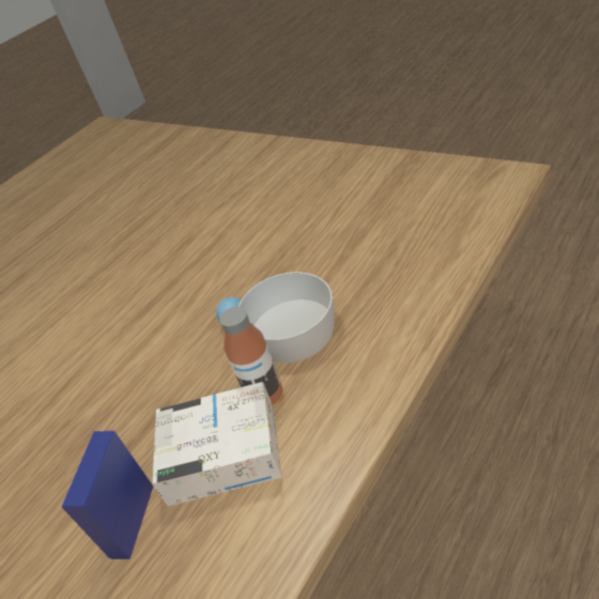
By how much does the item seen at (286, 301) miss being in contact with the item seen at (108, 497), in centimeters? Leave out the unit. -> 20
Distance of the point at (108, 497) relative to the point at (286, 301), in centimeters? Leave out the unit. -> 36
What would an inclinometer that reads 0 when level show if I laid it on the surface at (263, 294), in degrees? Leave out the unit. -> 84
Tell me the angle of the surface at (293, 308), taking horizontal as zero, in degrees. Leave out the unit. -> 0
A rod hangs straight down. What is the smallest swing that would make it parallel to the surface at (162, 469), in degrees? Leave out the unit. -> 90
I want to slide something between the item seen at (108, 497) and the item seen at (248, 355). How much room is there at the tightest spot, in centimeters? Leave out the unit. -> 14
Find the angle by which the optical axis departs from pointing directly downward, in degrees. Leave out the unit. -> 49
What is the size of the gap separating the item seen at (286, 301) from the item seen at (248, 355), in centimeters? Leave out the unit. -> 2
